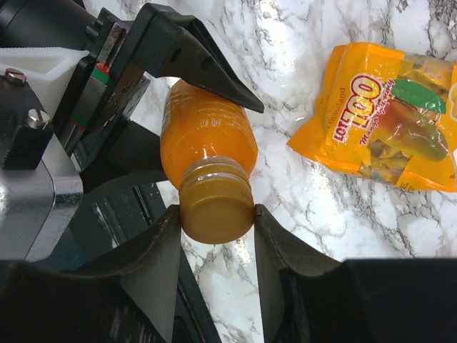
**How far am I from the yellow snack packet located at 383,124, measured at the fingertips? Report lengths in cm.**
The yellow snack packet located at 383,124 is 21.7 centimeters away.

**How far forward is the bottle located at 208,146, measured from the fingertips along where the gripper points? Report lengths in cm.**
3.3 centimeters more.

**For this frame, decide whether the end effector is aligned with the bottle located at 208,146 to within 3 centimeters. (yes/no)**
Yes.

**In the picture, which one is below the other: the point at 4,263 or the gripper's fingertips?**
The point at 4,263 appears below the gripper's fingertips in the picture.

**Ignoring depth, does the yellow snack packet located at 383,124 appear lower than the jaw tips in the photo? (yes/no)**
No.

